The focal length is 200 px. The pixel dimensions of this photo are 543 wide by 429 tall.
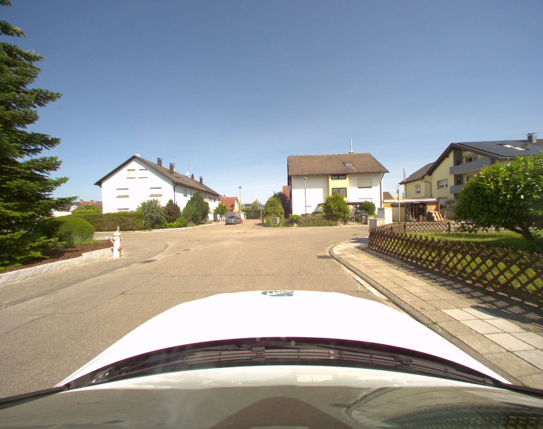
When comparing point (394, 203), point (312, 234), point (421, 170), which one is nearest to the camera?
point (312, 234)

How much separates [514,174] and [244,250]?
8553mm

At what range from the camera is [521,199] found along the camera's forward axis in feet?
16.8

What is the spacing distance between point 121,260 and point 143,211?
1815cm

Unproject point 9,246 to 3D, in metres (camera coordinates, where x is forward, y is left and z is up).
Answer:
(5.77, 7.55, -0.92)

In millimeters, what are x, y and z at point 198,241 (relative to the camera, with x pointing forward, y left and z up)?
(12246, 4600, -1683)

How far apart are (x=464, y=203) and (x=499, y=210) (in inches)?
32.6

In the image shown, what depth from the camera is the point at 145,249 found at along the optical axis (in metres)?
9.54

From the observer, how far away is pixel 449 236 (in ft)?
30.5

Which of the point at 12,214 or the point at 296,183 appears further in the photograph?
the point at 296,183

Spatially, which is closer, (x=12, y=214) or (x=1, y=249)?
(x=12, y=214)

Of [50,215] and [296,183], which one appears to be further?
[296,183]

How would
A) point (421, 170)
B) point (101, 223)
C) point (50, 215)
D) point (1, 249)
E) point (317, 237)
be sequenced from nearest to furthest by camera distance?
point (1, 249) < point (50, 215) < point (317, 237) < point (101, 223) < point (421, 170)

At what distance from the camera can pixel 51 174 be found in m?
5.82

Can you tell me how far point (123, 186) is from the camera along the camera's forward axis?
28757 mm

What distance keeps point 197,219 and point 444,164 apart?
39.2 metres

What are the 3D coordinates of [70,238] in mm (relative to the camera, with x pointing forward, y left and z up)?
(10238, 10333, -1229)

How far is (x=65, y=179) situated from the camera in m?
7.72

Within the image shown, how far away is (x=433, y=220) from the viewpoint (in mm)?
11533

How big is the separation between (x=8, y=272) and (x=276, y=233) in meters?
12.2

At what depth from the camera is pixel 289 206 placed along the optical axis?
30.5 metres

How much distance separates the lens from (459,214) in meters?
6.67

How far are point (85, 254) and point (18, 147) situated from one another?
3507 millimetres
